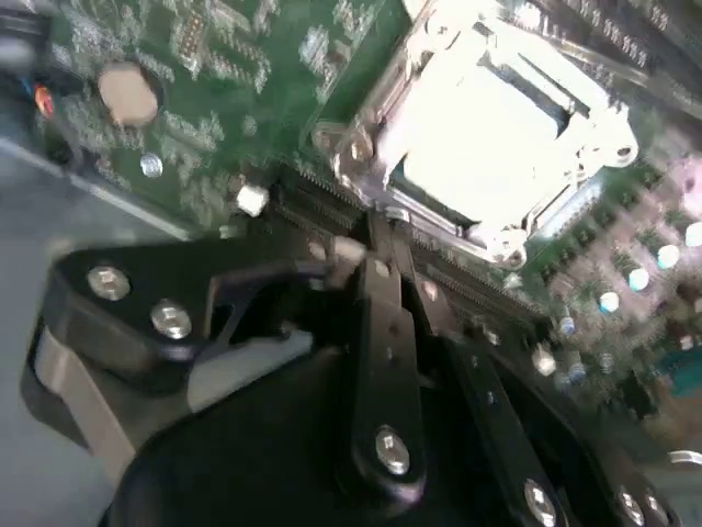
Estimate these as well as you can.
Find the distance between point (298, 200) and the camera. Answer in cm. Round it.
About 17 cm from the camera.
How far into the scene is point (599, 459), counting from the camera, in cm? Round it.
Somewhere near 8 cm.
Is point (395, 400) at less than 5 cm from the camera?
No
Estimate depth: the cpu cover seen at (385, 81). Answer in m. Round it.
I'd estimate 0.14 m.
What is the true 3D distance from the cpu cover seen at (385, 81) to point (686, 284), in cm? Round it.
Around 16 cm.
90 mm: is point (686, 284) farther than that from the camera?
Yes
